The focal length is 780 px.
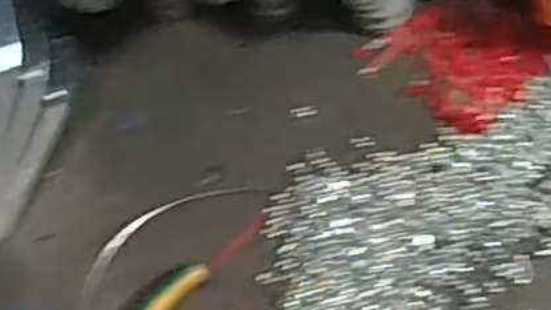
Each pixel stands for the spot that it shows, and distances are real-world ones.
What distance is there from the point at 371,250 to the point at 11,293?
8.46 inches

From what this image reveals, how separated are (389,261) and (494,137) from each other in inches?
4.11

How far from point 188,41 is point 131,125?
74mm

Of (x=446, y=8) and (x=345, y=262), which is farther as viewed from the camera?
(x=446, y=8)

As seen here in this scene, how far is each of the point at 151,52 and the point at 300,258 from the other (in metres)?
0.19

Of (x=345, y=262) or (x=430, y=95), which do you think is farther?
(x=430, y=95)

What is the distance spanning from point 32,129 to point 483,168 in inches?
10.61

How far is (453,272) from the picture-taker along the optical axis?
0.43 m

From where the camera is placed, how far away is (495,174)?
0.46m

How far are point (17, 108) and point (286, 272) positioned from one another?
18.1 centimetres

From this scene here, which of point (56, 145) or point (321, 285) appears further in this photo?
point (56, 145)

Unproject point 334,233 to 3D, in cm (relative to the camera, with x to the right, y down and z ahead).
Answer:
(3.4, 4.6, 45.4)

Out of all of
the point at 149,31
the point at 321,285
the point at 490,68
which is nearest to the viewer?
the point at 321,285

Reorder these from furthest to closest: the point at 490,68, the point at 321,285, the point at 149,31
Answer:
the point at 149,31
the point at 490,68
the point at 321,285

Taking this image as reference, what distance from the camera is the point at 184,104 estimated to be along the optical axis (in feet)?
1.73

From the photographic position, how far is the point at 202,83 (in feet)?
1.76

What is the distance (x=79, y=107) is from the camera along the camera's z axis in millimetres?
523

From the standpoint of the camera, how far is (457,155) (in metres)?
0.47

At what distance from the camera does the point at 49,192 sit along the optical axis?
0.50 metres

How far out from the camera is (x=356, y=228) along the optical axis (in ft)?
1.49

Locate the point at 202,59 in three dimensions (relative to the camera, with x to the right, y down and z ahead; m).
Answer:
(-0.047, -0.063, 0.544)

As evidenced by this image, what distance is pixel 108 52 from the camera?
544 mm

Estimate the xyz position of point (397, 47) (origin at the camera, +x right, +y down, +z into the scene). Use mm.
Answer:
(81, -72, 522)
